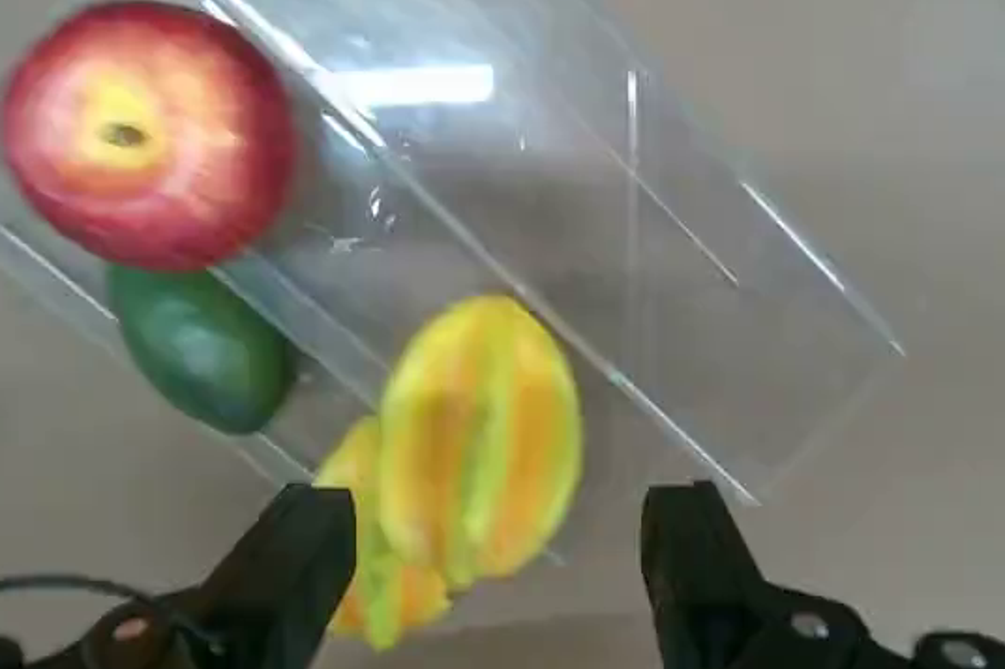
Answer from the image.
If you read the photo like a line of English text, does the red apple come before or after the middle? before
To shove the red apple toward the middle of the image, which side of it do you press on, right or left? left
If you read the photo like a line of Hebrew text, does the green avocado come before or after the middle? after
